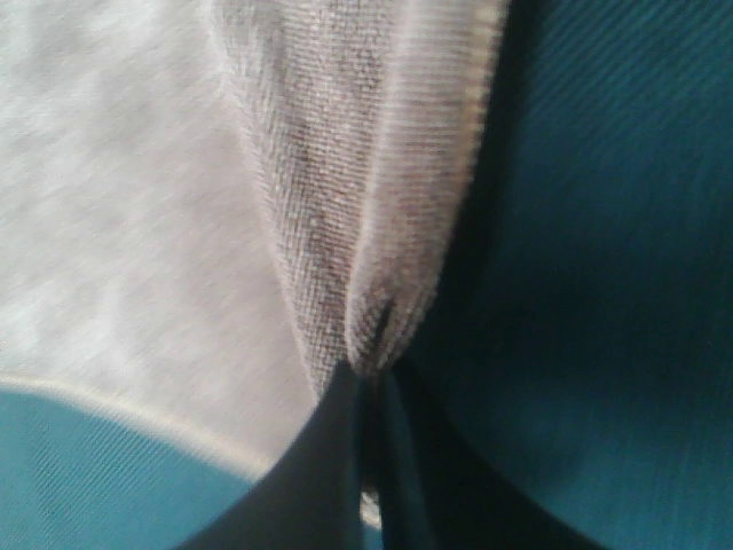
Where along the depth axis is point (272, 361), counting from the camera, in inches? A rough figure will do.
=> 6 inches.
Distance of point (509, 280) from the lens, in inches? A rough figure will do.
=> 4 inches.
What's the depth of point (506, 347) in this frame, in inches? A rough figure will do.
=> 5 inches.
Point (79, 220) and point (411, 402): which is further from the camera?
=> Point (79, 220).
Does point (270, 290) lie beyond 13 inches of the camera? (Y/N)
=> N.
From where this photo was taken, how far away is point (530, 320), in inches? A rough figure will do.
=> 5 inches.
